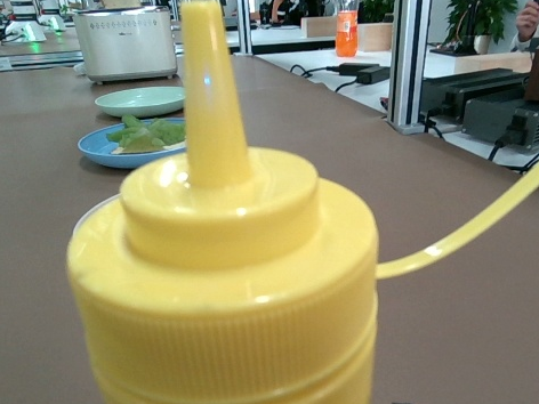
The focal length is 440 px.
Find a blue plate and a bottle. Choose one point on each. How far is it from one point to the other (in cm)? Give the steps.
Blue plate: at (94, 145), depth ≈ 64.7 cm
Bottle: at (224, 279), depth ≈ 7.1 cm
Gap in the image plane ≈ 32.6 cm
Depth gap = 64.7 - 7.1 = 57.6 cm
Total distance = √(gap in the image plane² + depth gap²) = √(32.6² + 57.6²) = 66.2 cm
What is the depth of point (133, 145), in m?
0.61
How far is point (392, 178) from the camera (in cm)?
55.0
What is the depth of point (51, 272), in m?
0.38
